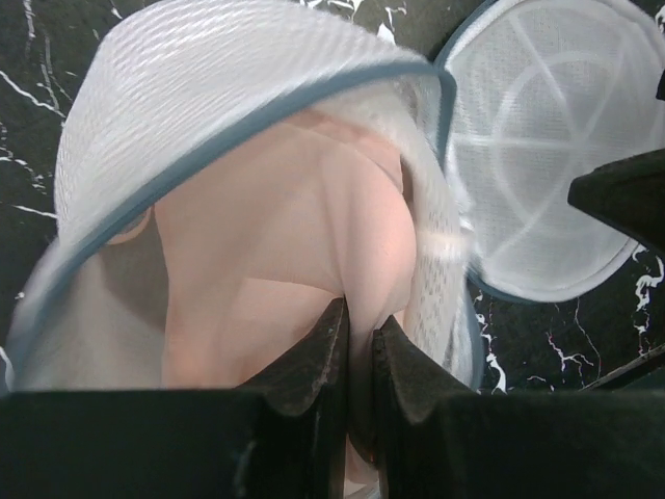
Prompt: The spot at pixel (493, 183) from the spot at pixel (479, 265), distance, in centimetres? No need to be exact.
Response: 4 centimetres

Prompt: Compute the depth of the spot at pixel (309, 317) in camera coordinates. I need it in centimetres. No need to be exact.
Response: 13 centimetres

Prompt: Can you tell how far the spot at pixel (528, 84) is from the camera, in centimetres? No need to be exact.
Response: 22 centimetres

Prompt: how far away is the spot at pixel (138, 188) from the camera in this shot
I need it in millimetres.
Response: 146 millimetres

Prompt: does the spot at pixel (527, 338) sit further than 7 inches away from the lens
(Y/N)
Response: Y

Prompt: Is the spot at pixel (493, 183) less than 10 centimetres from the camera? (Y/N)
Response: N

